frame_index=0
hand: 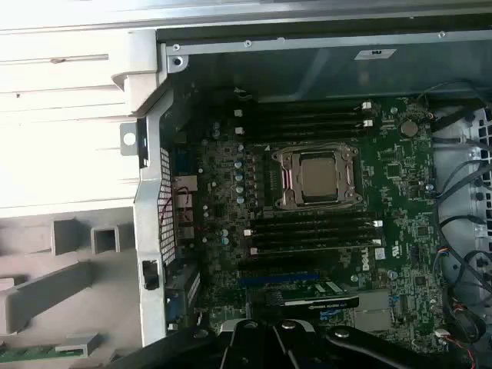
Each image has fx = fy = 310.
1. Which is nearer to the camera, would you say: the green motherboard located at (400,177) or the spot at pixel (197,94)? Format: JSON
{"answer": "spot at pixel (197,94)"}
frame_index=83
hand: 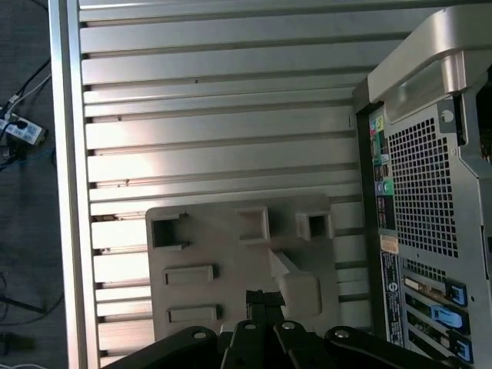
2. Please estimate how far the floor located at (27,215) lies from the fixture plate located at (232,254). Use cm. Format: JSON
{"answer_cm": 117.7}
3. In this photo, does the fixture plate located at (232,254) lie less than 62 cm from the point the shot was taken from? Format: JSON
{"answer": true}
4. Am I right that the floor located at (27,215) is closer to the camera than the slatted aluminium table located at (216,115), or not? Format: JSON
{"answer": false}
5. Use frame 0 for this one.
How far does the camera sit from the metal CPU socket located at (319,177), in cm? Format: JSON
{"answer_cm": 35.3}
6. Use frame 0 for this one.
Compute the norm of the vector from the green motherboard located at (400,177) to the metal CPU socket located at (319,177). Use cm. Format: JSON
{"answer_cm": 10.0}
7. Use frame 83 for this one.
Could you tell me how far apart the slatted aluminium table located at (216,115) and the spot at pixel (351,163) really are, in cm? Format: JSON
{"answer_cm": 17.4}
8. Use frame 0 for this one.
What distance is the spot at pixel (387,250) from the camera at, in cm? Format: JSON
{"answer_cm": 35.9}
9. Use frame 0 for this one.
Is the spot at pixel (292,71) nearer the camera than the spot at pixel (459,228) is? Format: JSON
{"answer": true}
